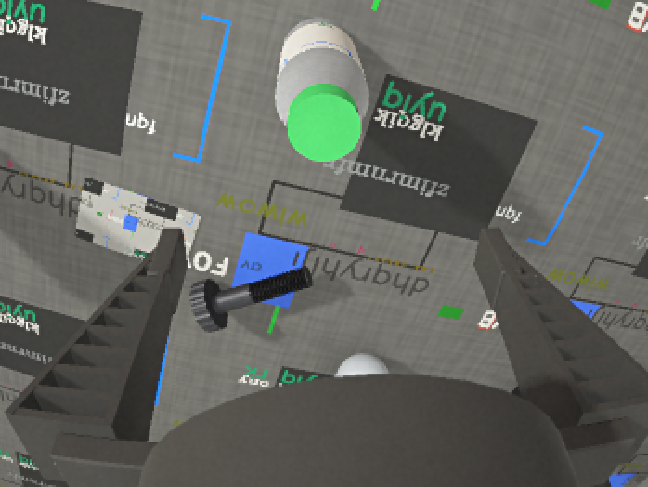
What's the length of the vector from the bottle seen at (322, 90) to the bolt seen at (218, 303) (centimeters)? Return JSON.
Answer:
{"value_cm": 21}
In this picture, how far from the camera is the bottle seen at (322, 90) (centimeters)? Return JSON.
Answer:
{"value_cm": 22}
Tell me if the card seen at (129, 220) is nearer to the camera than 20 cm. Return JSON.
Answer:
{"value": false}
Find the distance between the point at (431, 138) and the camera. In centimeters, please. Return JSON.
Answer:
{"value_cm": 35}
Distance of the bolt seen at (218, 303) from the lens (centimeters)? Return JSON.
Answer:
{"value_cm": 39}
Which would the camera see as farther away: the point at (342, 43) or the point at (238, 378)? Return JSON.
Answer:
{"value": "point at (238, 378)"}
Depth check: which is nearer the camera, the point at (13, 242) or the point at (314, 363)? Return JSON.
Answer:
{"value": "point at (13, 242)"}
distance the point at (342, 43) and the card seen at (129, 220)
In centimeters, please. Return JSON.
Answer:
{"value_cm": 20}
